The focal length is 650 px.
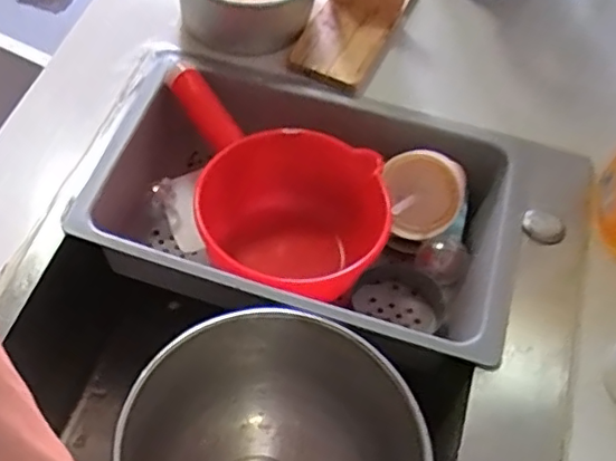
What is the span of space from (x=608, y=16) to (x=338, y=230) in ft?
1.448

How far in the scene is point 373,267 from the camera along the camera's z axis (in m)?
0.677

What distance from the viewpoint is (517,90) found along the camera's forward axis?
2.450ft

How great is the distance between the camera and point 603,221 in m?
0.623

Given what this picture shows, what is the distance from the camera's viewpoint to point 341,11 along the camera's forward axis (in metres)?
0.747

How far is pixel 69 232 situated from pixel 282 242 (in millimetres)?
234

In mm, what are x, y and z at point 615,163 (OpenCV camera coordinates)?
(276, -58, 655)

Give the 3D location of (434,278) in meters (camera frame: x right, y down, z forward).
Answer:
(0.118, 0.048, 0.646)

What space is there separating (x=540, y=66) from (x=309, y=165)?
280 mm

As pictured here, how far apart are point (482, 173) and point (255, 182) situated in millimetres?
220

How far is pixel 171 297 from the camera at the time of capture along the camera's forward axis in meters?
0.743

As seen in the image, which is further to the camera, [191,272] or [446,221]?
[446,221]

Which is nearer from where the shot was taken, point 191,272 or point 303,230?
point 191,272

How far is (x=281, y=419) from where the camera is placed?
2.071ft

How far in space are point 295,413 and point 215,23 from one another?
0.401 meters

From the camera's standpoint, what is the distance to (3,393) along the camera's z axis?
307mm

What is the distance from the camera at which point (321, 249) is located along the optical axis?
68.7 cm

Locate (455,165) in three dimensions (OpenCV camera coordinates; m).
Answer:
(0.133, -0.057, 0.639)

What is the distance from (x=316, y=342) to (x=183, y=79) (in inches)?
11.61

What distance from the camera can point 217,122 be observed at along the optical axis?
2.136 ft
